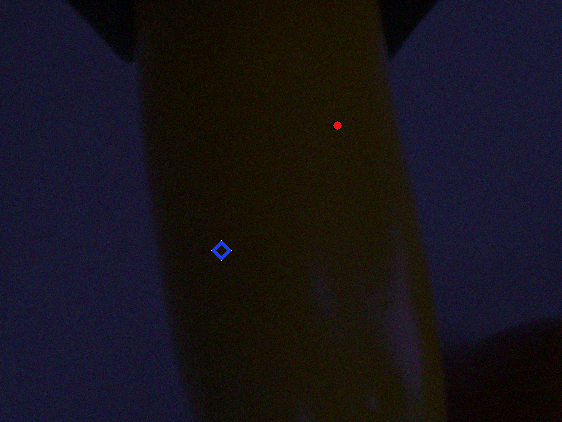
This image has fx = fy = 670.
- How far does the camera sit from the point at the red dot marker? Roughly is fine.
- 83 millimetres
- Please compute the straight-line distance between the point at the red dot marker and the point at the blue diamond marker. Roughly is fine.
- 21 millimetres
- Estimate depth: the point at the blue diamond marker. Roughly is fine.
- 81 millimetres
